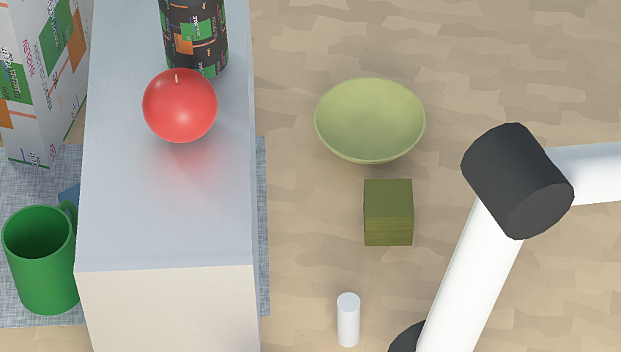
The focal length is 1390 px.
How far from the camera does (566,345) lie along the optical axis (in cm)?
157.7

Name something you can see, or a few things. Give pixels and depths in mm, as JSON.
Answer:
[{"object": "mug", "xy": [39, 240], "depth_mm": 1622}, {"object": "bowl", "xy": [369, 119], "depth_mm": 1788}]

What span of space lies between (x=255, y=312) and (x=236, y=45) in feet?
1.039

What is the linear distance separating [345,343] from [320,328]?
38mm

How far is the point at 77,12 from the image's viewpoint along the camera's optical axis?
1728mm

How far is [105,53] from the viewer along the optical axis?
5.148 ft

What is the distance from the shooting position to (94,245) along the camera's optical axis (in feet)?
4.602

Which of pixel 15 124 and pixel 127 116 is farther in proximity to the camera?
pixel 15 124

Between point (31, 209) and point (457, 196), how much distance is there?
20.37 inches

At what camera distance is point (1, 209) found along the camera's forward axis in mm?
1710

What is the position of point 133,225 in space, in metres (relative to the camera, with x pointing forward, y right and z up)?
(1.417, -0.181, -0.051)

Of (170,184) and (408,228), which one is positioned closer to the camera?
(170,184)

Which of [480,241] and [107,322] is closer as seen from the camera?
[480,241]

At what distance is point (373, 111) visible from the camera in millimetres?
1794

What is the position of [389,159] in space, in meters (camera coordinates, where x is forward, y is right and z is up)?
(1.704, 0.098, 0.020)

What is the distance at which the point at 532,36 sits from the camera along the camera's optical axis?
1882 mm

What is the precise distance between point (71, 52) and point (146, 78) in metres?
0.229

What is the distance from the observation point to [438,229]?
168.2 centimetres
